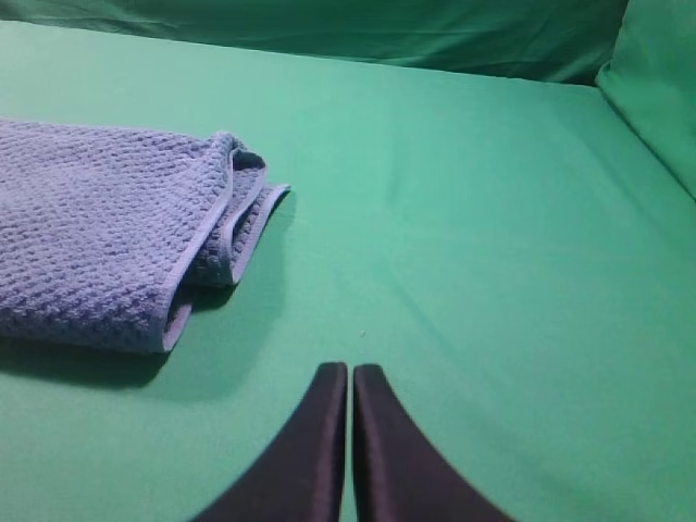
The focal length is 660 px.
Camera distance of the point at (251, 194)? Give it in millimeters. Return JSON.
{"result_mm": 474}
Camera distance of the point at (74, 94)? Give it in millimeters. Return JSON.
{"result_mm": 614}
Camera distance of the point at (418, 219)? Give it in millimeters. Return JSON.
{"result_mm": 491}
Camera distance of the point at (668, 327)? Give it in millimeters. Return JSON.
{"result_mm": 407}
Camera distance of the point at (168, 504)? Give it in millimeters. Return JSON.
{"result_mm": 290}
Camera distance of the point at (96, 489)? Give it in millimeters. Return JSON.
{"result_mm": 293}
